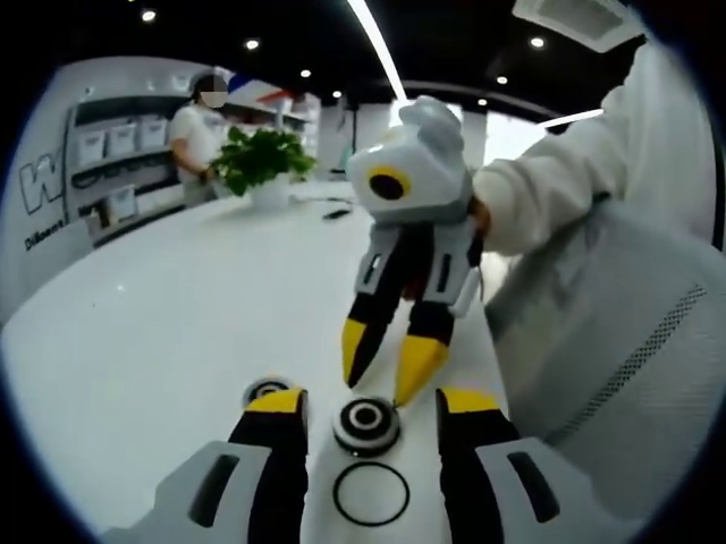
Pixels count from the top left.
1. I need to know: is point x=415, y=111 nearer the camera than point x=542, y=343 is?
Yes
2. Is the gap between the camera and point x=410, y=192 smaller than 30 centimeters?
Yes
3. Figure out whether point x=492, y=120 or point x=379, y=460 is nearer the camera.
Point x=379, y=460
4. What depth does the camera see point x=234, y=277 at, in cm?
32.1 centimeters
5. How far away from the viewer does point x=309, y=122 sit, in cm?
345.7 centimeters
